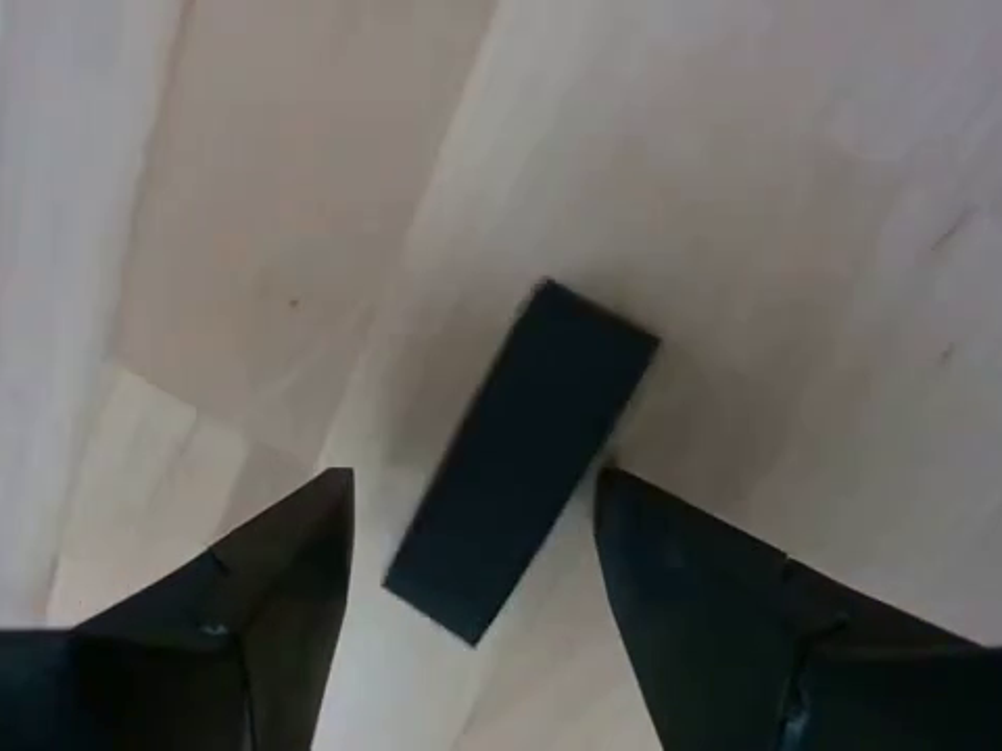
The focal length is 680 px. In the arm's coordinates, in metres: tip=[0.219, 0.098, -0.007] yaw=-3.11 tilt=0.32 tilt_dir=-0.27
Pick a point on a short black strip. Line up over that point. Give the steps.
Short black strip: at (518, 464)
Where the gripper would land: (482, 500)
Gap right in the picture ≈ 0.006 m
Gap up in the picture ≈ 0.007 m
Picture right, in the arm's axes = (cos(yaw), sin(yaw)) = (cos(-3.11), sin(-3.11)) = (-1.000, -0.032)
Picture up, in the arm's axes = (-sin(yaw), cos(yaw)) = (0.032, -1.000)
Move = gap right * picture right + gap up * picture up = 0.006 * (-1.000, -0.032) + 0.007 * (0.032, -1.000) = (-0.006, -0.007) m
New position = tip + move = (0.219, 0.098) + (-0.006, -0.007) = (0.213, 0.091) m
Distance to move = sqrt((-0.006)^2 + (-0.007)^2) = 0.009 m
Lined up already (within 0.02 m)? 0.009 < 0.02, so yes
